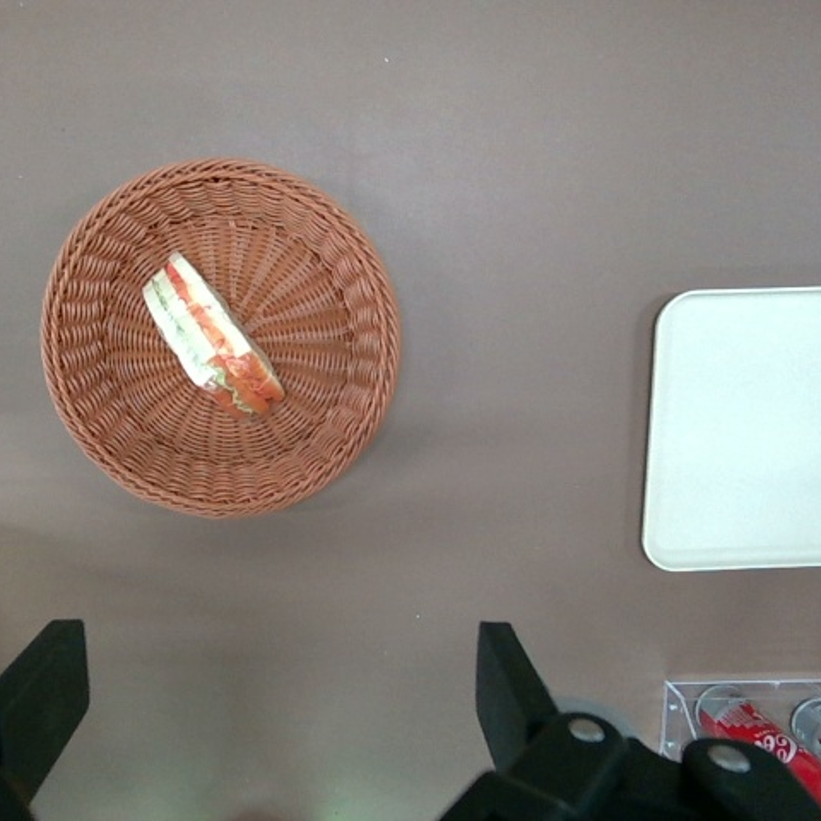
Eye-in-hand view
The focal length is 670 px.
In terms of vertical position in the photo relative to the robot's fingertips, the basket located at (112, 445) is further up.
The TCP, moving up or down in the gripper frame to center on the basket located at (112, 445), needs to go 38 millimetres down.
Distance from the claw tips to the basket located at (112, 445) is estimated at 447 millimetres.
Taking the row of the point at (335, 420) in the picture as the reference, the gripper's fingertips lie below it.
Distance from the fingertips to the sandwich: 347 millimetres.
